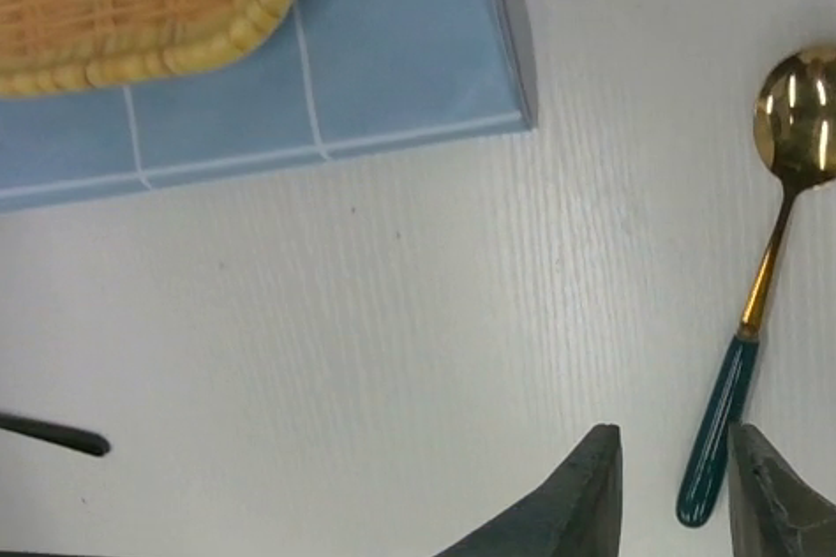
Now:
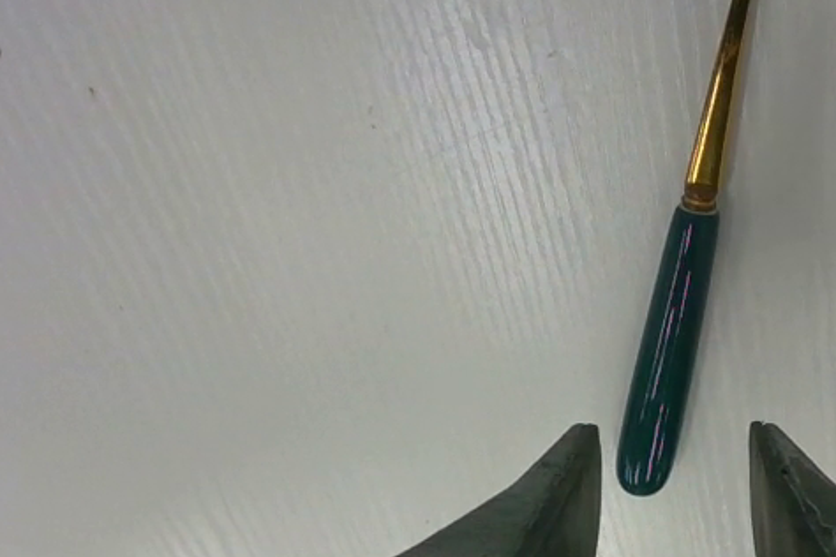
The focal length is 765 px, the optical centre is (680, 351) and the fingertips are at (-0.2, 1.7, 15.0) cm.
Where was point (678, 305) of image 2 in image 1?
[728, 399]
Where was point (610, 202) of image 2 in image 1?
[692, 331]
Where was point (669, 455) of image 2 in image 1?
[712, 501]
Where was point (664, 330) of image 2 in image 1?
[717, 416]
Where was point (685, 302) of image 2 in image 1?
[732, 397]
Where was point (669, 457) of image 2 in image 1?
[712, 502]
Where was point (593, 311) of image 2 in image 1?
[672, 400]
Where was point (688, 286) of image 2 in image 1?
[736, 387]
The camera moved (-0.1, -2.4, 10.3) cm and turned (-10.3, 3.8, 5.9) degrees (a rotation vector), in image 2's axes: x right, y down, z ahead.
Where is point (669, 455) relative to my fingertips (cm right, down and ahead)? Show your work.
In image 1: (712, 501)
Lens distortion: small
Without the rotation = (712, 501) rotated by (10.3, -3.8, -5.9) degrees = (669, 360)
Parallax in y = 360 - 455 = -95 px
Pixels from centre = 360 - 351 = 9 px
Depth = (focal length × move down - pixels from centre × move ahead) / parallax = (765 × (-2.4) - 9 × 10.3) / (-95) = (-1836 - 92.7) / (-95) = -1928.7 / (-95) = 20.3 cm
Right of the camera = (x - centre x) × depth / focal length = (669 - 680) × 20.3 / 765 = -0.3 cm
Down from the camera = (y - centre y) × depth / focal length = (455 - 351) × 20.3 / 765 = 2.8 cm
From the fingertips = (right, down, depth) - fingertips = (-0.3, 2.8, 20.3) - (-0.2, 1.7, 15.0) = (-0.1, 1.1, 5.3) cm
Between the fingers? no
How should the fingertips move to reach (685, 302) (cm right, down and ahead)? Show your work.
In image 1: (732, 397)
Lens distortion: small
Without the rotation = (732, 397) rotated by (10.3, -3.8, -5.9) degrees = (679, 256)
Parallax in y = 256 - 302 = -46 px
Pixels from centre = 256 - 351 = -95 px
Depth = (focal length × move down - pixels from centre × move ahead) / parallax = (765 × (-2.4) - (-95) × 10.3) / (-46) = (-1836 - (-978.5)) / (-46) = -857.5 / (-46) = 18.6 cm
Right of the camera = (x - centre x) × depth / focal length = (685 - 680) × 18.6 / 765 = 0.1 cm
Down from the camera = (y - centre y) × depth / focal length = (302 - 351) × 18.6 / 765 = -1.2 cm
From the fingertips = (right, down, depth) - fingertips = (0.1, -1.2, 18.6) - (-0.2, 1.7, 15.0) = (0.3, -2.9, 3.6) cm
Between the fingers? no
